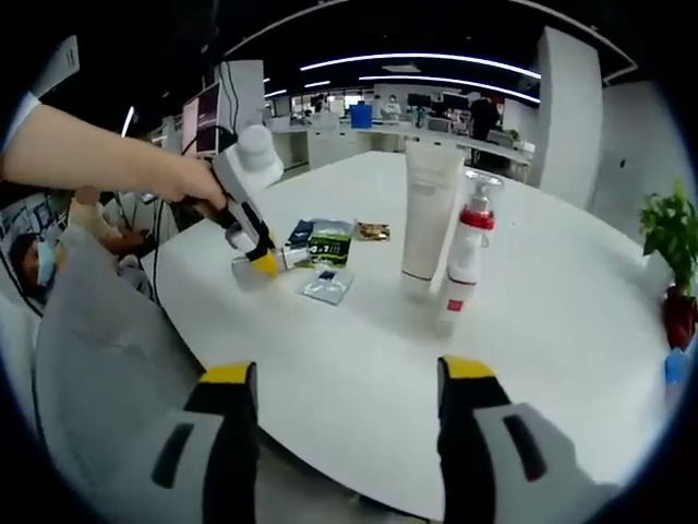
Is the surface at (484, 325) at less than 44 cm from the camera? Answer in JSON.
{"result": true}
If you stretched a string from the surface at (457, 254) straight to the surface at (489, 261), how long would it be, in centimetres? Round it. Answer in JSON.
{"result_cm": 21}
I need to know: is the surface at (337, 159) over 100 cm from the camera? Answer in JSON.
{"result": true}
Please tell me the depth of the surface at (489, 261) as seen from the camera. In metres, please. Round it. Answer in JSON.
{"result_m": 0.34}
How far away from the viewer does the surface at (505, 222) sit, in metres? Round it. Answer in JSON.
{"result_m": 0.46}
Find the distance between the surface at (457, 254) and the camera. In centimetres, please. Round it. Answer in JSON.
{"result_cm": 19}
